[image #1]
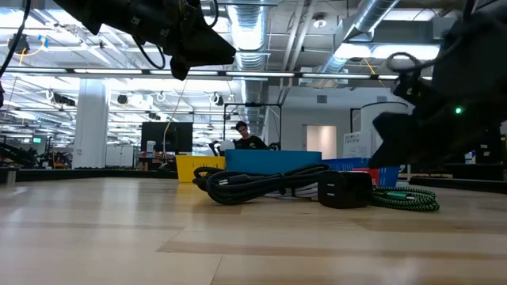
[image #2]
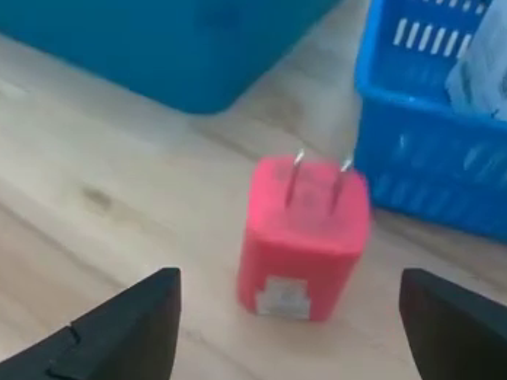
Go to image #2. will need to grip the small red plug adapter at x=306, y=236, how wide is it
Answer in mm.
around 32 millimeters
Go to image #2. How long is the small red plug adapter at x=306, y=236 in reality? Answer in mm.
around 50 millimeters
